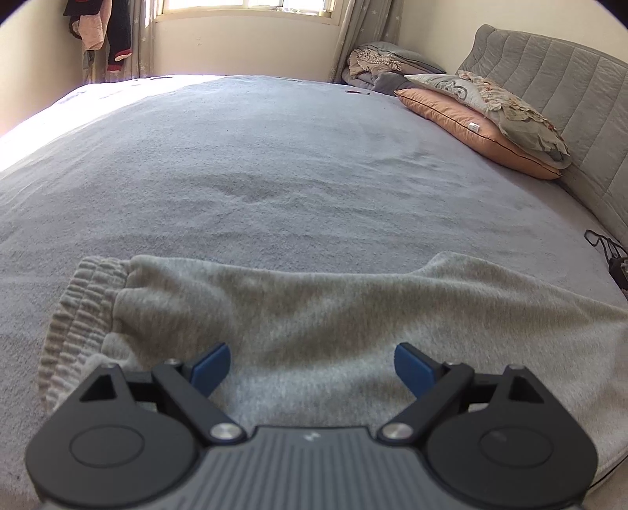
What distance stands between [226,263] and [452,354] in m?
0.196

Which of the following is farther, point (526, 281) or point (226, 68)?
point (226, 68)

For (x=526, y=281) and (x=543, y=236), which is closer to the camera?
(x=526, y=281)

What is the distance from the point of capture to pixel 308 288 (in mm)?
207

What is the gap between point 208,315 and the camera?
16.0 centimetres

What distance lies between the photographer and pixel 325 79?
6.497ft

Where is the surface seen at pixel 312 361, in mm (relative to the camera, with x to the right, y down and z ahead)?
(0, 52, 175)

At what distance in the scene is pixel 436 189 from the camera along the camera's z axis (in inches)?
16.98

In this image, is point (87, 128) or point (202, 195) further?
point (87, 128)

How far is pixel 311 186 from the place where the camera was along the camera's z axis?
1.186 feet

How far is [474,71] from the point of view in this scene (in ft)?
3.555

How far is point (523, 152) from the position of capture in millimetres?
636

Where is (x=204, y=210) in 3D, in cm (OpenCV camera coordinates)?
(-11.3, -6.9, 28.8)

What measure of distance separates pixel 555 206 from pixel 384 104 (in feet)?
2.516

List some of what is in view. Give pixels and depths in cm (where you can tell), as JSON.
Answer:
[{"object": "window", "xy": [243, 5]}, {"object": "bed", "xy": [274, 156], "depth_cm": 41.5}]

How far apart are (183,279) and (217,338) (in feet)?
0.132

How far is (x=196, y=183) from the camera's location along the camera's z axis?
326 mm

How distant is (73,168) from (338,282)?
46.6cm
